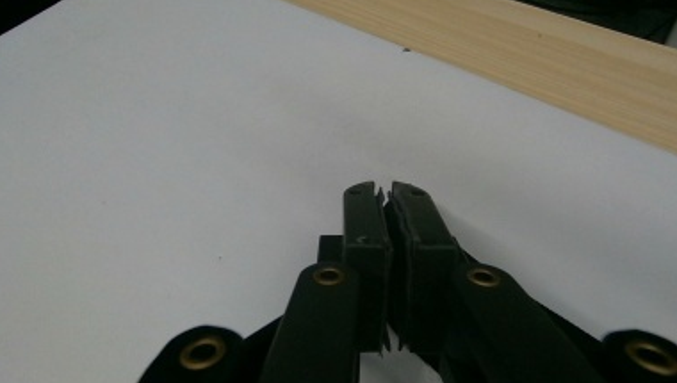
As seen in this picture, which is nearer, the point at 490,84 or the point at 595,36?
the point at 490,84

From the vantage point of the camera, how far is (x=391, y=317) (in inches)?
3.31

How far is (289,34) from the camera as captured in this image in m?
0.200

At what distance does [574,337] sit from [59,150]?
19.8cm

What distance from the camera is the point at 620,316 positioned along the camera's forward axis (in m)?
0.112

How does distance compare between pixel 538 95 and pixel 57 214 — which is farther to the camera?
pixel 538 95

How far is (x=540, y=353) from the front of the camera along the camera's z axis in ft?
0.168

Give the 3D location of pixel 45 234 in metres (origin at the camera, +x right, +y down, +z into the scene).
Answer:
(-0.111, 0.016, 0.147)

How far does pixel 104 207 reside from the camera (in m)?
0.152

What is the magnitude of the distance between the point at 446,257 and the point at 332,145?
3.64 inches

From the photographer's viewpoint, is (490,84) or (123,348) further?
(490,84)

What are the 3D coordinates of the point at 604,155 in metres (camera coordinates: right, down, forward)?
(0.100, -0.013, 0.143)

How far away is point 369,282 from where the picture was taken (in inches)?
3.01

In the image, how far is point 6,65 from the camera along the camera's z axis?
0.684ft

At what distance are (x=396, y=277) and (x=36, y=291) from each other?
0.129m

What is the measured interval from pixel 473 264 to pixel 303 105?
118 mm

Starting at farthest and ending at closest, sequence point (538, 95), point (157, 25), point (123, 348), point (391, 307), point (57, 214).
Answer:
point (157, 25) → point (538, 95) → point (57, 214) → point (123, 348) → point (391, 307)

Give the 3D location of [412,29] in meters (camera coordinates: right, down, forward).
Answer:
(0.044, -0.097, 0.228)

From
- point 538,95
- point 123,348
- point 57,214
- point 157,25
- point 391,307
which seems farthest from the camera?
point 157,25

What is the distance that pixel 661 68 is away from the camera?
194 millimetres

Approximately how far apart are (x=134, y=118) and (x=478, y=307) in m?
0.171

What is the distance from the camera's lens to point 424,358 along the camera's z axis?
0.316 feet

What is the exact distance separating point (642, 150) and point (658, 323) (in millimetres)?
66
